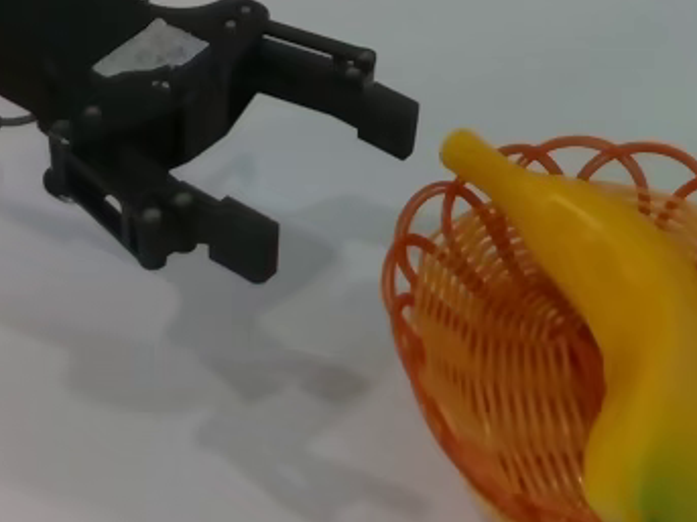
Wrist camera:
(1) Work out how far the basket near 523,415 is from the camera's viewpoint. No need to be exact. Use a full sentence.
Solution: From the viewpoint of this photo, the basket near 523,415 is 36 centimeters away.
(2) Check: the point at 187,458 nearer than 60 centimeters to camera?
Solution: Yes
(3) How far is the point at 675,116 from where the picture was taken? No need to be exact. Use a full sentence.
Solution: Measured from the camera, the point at 675,116 is 50 centimeters away.
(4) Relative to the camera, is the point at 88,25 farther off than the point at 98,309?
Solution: No
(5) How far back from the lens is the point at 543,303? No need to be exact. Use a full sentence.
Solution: The point at 543,303 lies at roughly 39 centimeters from the camera.
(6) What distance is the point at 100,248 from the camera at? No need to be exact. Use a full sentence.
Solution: The distance between the lens and the point at 100,248 is 48 centimeters.
